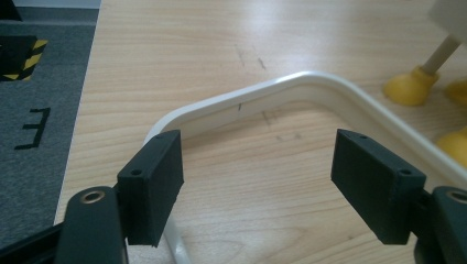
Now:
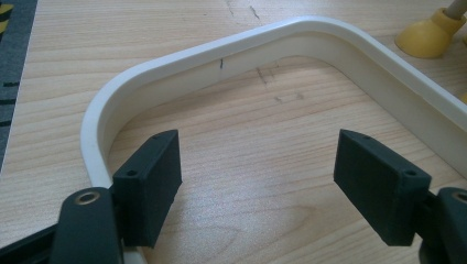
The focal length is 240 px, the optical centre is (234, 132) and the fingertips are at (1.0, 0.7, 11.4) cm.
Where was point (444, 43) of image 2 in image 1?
[423, 94]
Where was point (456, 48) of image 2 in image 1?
[436, 98]
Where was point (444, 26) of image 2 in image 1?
[421, 81]
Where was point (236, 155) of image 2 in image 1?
[243, 183]
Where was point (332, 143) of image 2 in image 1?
[323, 176]
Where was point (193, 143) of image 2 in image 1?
[208, 172]
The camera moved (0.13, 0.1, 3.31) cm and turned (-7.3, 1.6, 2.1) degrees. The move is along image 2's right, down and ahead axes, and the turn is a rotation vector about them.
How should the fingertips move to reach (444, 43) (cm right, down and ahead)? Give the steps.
In image 1: (423, 94)
Lens distortion: small
With the camera's turn undone = (423, 94) rotated by (7.3, -1.6, -2.1) degrees = (416, 56)
Shift in x = 416 − 444 = -28 px
Pixels from centre = 416 − 234 = 182 px
Depth = (focal length × move right − pixels from centre × move ahead) ÷ shift = (240 × 0.13 − 182 × 3.31) ÷ (-28) = (31.2 − 602.42) ÷ (-28) = -571.22 ÷ (-28) = 20.4 cm
Right of the camera ≈ 18.0 cm
Down from the camera ≈ -7.6 cm
Offset = (right, down, depth) − fingertips = (18.0, -7.6, 20.4) − (1.0, 0.7, 11.4) = (17.0, -8.3, 9.0) cm
Between the fingers? no
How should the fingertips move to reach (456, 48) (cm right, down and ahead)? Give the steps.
In image 1: (436, 98)
Lens distortion: small
With the camera's turn undone = (436, 98) rotated by (7.3, -1.6, -2.1) degrees = (428, 60)
Shift in x = 428 − 456 = -28 px
Pixels from centre = 428 − 234 = 194 px
Depth = (focal length × move right − pixels from centre × move ahead) ÷ shift = (240 × 0.13 − 194 × 3.31) ÷ (-28) = (31.2 − 642.14) ÷ (-28) = -610.94 ÷ (-28) = 21.8 cm
Right of the camera ≈ 20.4 cm
Down from the camera ≈ -7.6 cm
Offset = (right, down, depth) − fingertips = (20.4, -7.6, 21.8) − (1.0, 0.7, 11.4) = (19.4, -8.3, 10.4) cm
Between the fingers? no
